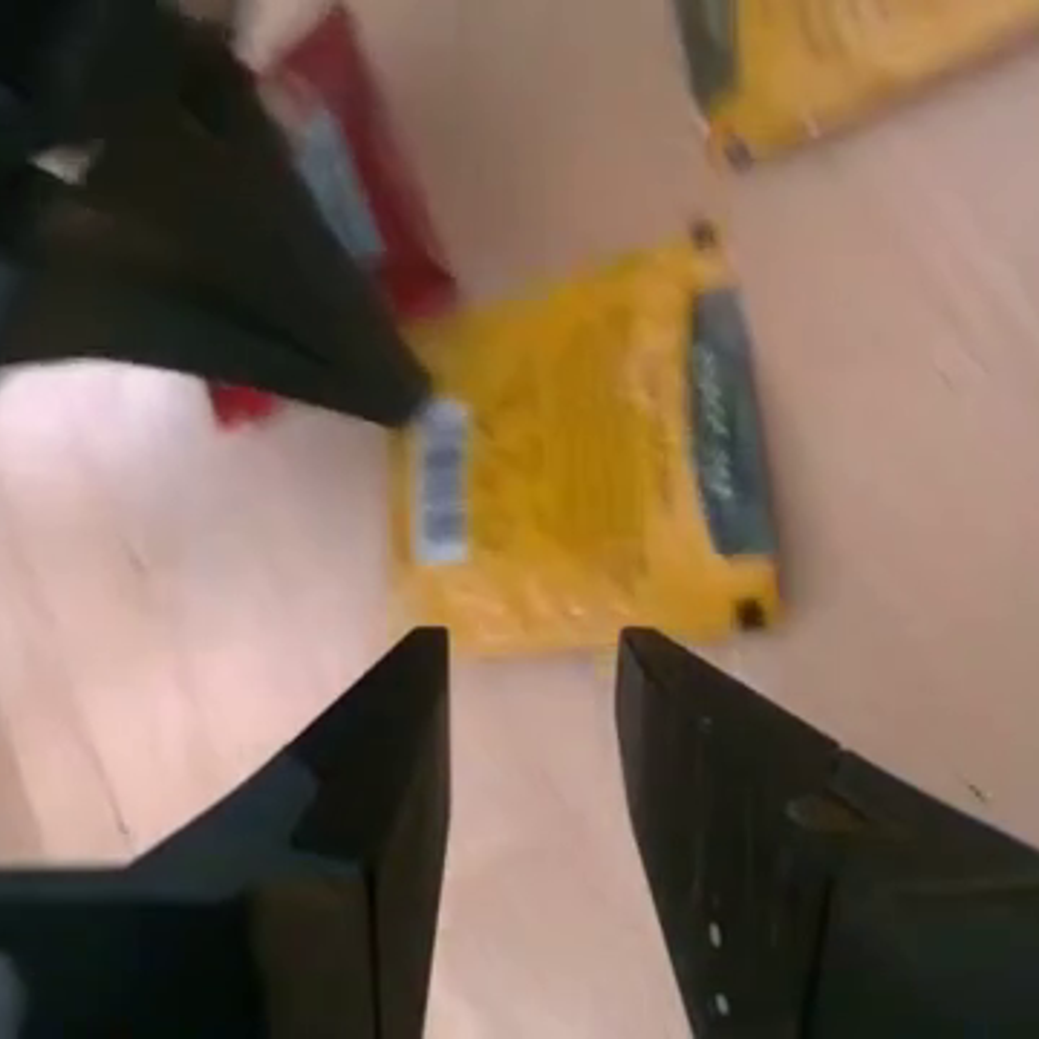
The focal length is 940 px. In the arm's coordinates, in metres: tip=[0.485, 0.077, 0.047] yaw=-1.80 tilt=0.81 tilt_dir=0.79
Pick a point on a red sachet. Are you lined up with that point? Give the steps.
Red sachet: pixel (347, 200)
Where the gripper would land if it went straight down: (735, 647)
Gap right in the image ≈ -0.074 m
Gap up in the image ≈ 0.085 m
Image right, in the arm's axes = (cos(yaw), sin(yaw)) = (cos(-1.80), sin(-1.80)) = (-0.227, -0.974)
Image up, in the arm's axes = (-sin(yaw), cos(yaw)) = (0.974, -0.227)
Move = gap right * image right + gap up * image up = -0.074 * (-0.227, -0.974) + 0.085 * (0.974, -0.227) = (0.100, 0.053) m
Goal = tip + move = (0.485, 0.077) + (0.100, 0.053) = (0.585, 0.130) m
Distance to move = sqrt(0.100^2 + 0.053^2) = 0.113 m
Lined up (within 0.02 m)? 0.113 >= 0.02, so no
